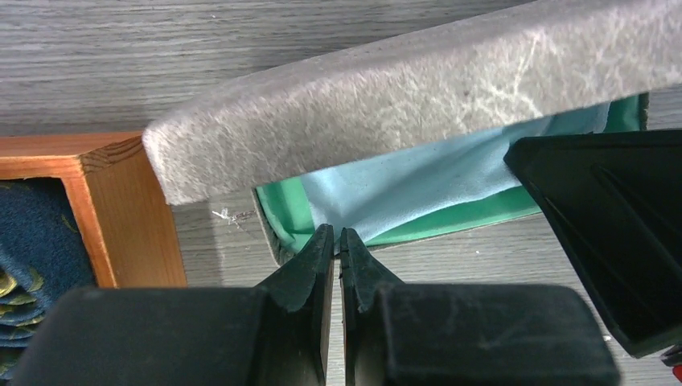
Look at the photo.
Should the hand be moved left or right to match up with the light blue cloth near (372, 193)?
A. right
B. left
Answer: A.
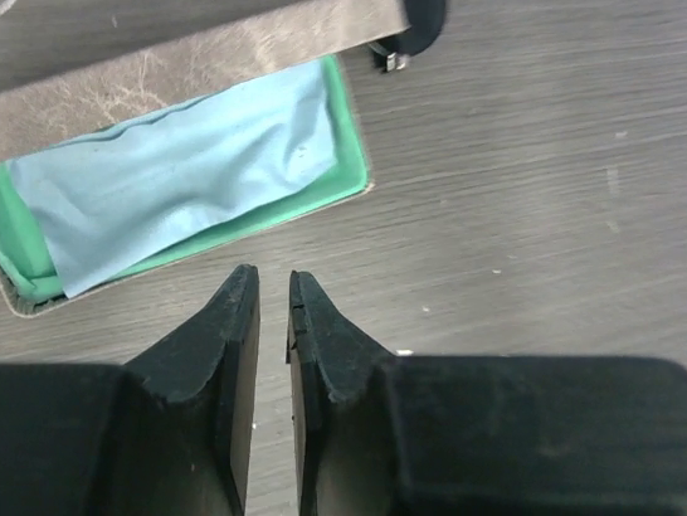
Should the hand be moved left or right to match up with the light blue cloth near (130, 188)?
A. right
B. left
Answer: B.
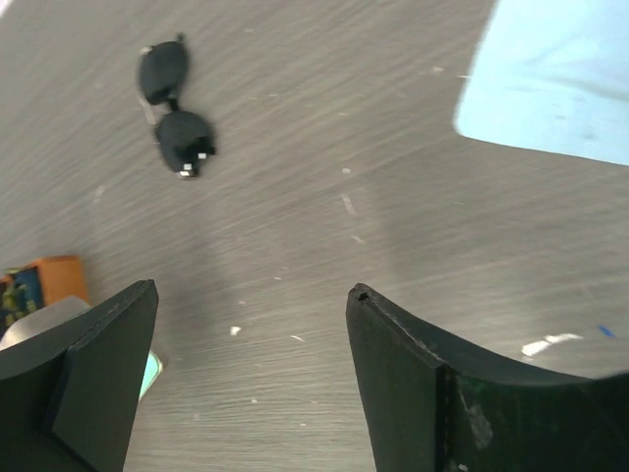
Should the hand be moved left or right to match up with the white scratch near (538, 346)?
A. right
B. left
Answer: A.
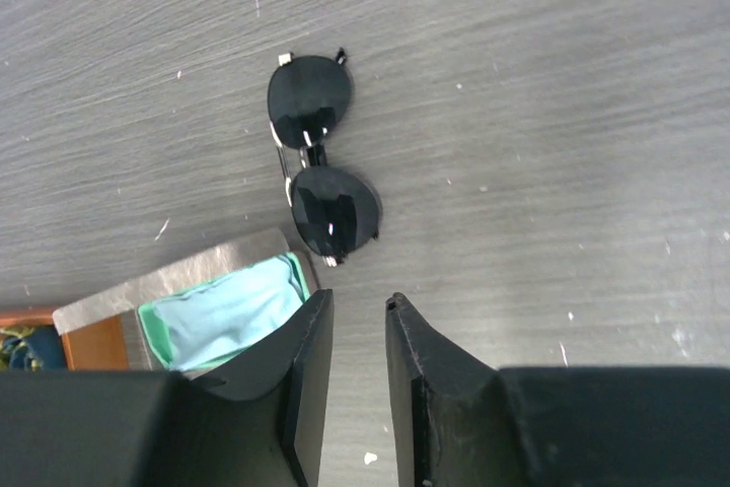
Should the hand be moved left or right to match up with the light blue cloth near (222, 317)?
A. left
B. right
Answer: A.
